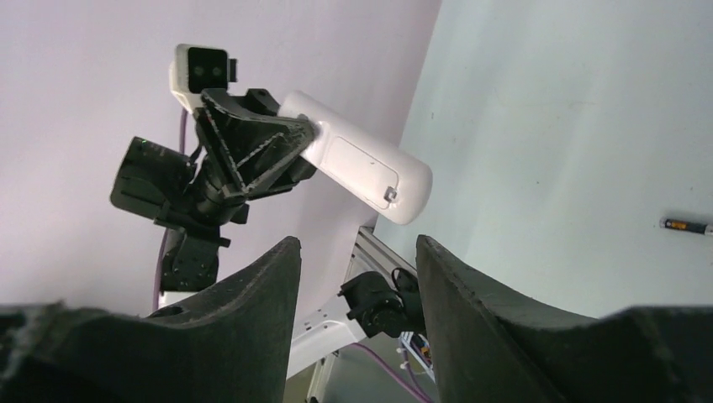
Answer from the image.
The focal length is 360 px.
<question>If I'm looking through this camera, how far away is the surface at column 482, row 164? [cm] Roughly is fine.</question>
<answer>I'd say 55 centimeters.</answer>
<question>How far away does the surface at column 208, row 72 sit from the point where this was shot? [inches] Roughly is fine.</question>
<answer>13 inches or so.</answer>
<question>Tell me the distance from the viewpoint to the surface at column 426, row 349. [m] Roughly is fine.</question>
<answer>Roughly 0.58 meters from the viewpoint.</answer>
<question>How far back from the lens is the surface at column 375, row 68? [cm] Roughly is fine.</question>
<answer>The depth is 77 centimeters.</answer>
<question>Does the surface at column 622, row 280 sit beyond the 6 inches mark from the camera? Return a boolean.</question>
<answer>True</answer>
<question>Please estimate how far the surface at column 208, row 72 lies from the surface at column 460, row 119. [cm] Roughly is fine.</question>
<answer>Looks like 42 centimeters.</answer>
